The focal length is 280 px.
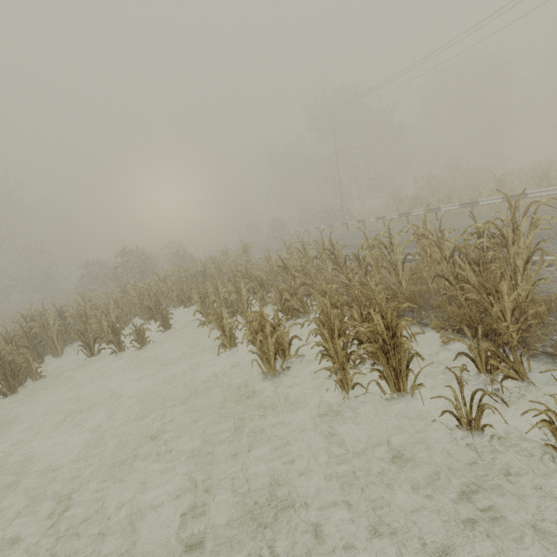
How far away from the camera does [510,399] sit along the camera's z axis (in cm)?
407

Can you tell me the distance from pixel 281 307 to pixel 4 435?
7390 mm

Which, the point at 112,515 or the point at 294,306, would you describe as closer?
the point at 112,515

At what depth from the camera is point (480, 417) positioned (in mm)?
3137

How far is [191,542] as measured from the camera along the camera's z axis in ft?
11.1

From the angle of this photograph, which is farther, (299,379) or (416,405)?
(299,379)

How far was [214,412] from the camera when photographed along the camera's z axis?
5.74m

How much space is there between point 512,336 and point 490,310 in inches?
26.3

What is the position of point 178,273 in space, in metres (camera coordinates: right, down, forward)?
(-5.40, -0.26, 15.08)

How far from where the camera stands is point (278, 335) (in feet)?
19.2

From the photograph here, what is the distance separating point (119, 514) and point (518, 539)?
483cm

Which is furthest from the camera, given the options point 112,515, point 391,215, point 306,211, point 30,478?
point 306,211

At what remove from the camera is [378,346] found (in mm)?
3936

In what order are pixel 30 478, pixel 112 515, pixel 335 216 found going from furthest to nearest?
pixel 335 216 > pixel 30 478 > pixel 112 515

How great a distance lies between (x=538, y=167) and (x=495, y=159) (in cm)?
1925

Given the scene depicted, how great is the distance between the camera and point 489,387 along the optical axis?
3904mm

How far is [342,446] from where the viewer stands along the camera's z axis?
4.14m

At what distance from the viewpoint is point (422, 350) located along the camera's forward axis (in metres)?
5.53

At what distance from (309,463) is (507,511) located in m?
2.24

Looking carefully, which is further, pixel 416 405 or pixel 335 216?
pixel 335 216

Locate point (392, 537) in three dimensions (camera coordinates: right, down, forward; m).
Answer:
(1.18, 2.70, 2.90)
